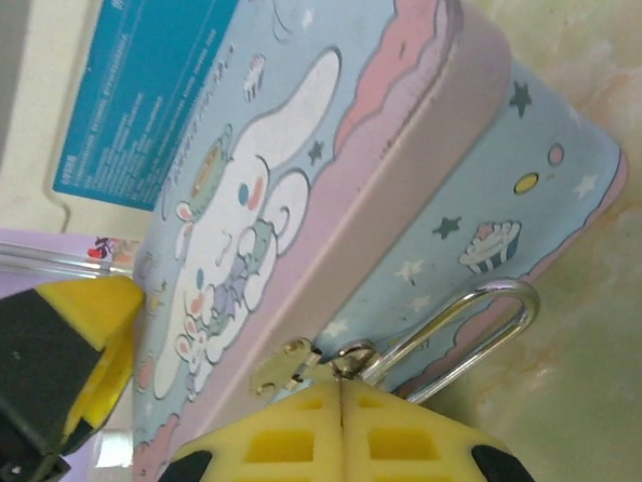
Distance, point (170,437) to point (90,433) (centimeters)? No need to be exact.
Roughly 10 cm
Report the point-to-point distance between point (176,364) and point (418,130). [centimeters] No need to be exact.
Roughly 11 cm
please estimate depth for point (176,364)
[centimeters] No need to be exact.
Roughly 14 cm
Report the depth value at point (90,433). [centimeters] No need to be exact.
Roughly 20 cm
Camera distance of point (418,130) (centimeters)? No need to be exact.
Roughly 7 cm
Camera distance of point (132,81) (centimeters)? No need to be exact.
Roughly 26 cm
